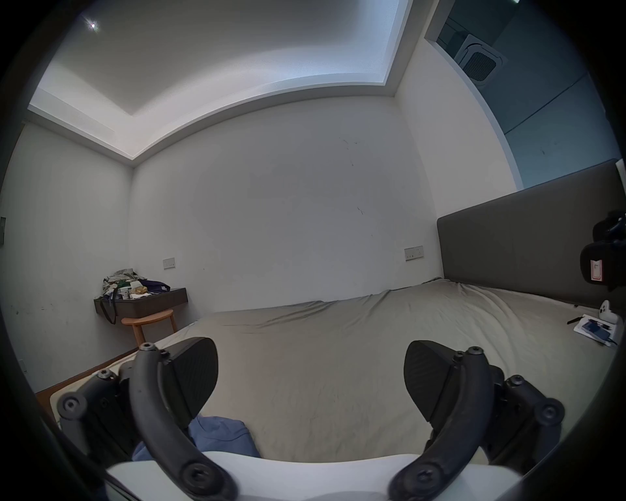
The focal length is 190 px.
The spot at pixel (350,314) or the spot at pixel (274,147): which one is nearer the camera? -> the spot at pixel (350,314)
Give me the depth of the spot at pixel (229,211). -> 1.43 m
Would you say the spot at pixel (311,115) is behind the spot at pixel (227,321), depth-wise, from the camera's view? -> yes
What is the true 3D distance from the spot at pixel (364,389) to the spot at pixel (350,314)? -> 0.62 m
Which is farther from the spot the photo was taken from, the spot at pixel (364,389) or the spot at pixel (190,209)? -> the spot at pixel (190,209)
